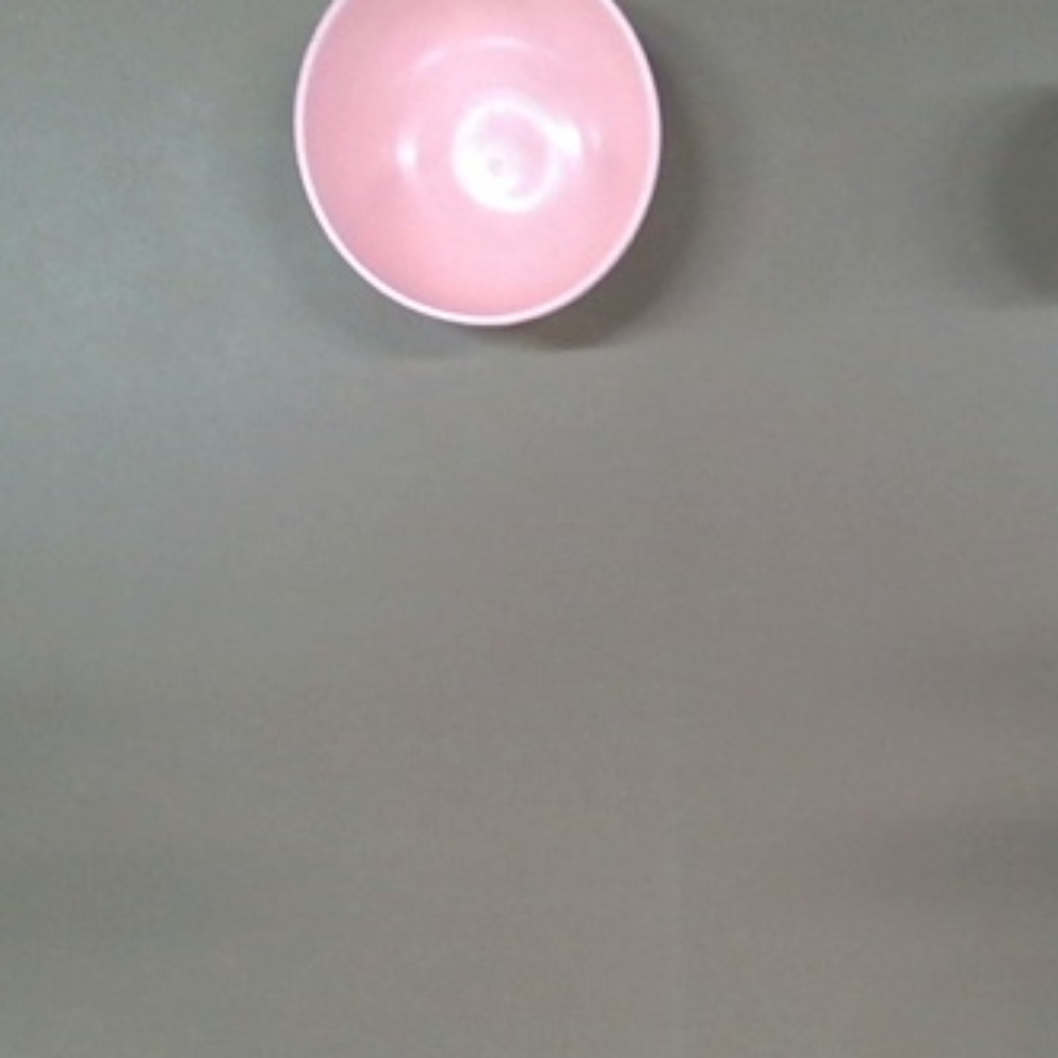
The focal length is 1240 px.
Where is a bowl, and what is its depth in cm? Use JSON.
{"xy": [479, 100], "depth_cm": 49.0}
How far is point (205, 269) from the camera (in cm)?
51.8
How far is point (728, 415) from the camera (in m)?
0.522
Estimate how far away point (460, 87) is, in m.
0.487
